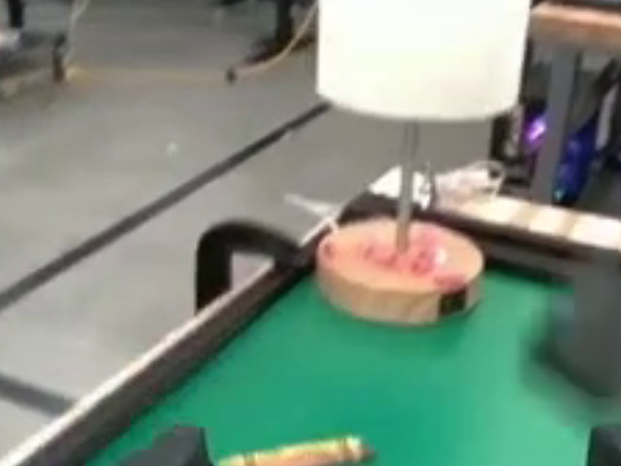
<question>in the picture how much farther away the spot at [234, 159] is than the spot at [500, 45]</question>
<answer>Approx. 228 centimeters</answer>
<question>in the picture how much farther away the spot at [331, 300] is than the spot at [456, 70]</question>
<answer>Approx. 10 centimeters</answer>
